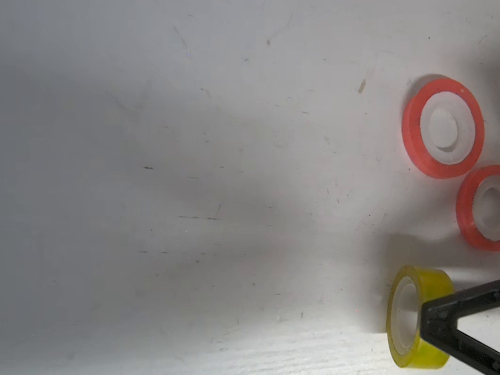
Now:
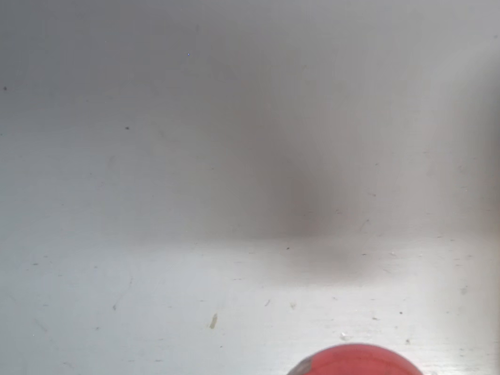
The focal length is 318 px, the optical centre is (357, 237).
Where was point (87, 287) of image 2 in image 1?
[242, 9]
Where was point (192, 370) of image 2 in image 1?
[337, 128]
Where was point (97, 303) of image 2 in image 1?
[251, 29]
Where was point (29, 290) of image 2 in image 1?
out of view
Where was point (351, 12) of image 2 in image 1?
out of view
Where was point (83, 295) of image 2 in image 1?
[236, 15]
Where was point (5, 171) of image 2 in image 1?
out of view
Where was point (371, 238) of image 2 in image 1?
[489, 49]
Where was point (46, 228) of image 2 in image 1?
out of view
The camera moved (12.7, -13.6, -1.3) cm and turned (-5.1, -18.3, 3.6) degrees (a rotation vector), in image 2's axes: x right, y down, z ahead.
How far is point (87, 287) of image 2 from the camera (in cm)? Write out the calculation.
Same point in image 1: (242, 9)
Lens distortion: small, but non-square pixels can throw off triangulation
Depth by eye ~ 16.4 cm
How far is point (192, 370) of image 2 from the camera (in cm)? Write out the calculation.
Same point in image 1: (337, 128)
Lens distortion: small, but non-square pixels can throw off triangulation
Depth by eye ~ 17.1 cm
